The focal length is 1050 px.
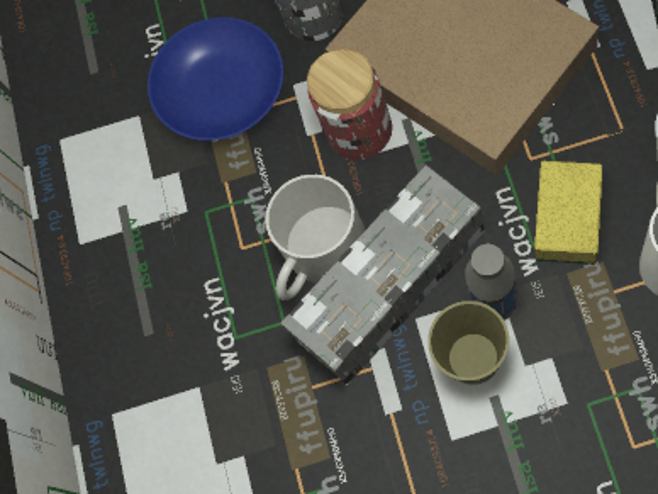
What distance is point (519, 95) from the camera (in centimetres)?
109.3

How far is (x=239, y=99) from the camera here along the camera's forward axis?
3.936ft

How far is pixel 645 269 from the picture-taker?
1.018m

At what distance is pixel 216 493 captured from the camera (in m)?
1.065

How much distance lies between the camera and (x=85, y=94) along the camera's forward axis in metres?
1.243

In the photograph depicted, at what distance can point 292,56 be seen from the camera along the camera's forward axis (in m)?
1.210

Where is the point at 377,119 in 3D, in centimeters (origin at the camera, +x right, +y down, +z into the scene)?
(5.0, -13.1, 108.6)

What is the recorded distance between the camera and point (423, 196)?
1.048m

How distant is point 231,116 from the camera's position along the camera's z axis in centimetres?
119.5

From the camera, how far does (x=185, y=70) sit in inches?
48.07
